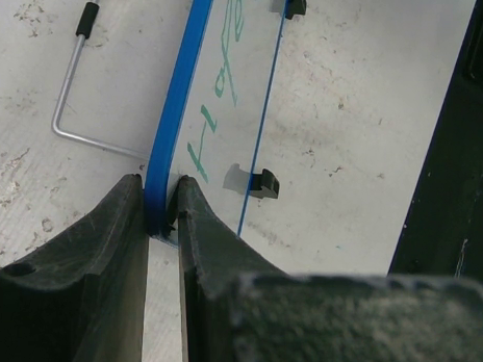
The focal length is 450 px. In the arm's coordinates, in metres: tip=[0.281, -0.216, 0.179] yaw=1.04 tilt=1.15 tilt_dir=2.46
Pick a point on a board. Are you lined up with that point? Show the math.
Board: pixel (206, 139)
Going straight down, the gripper lands at: (91, 217)
Error right in the picture ≈ 0.019 m
Error up in the picture ≈ 0.019 m
Picture right, in the arm's axes = (cos(yaw), sin(yaw)) = (cos(1.04), sin(1.04)) = (0.506, 0.862)
Picture up, in the arm's axes = (-sin(yaw), cos(yaw)) = (-0.862, 0.506)
Move = error right × picture right + error up × picture up = 0.019 × (0.506, 0.862) + 0.019 × (-0.862, 0.506) = (-0.007, 0.026) m
Target = tip + move = (0.281, -0.216) + (-0.007, 0.026) = (0.274, -0.190) m
Distance to move = √((-0.007)² + 0.026²) = 0.027 m
Lined up (within 0.02 m)? 0.027 ≥ 0.02, so no
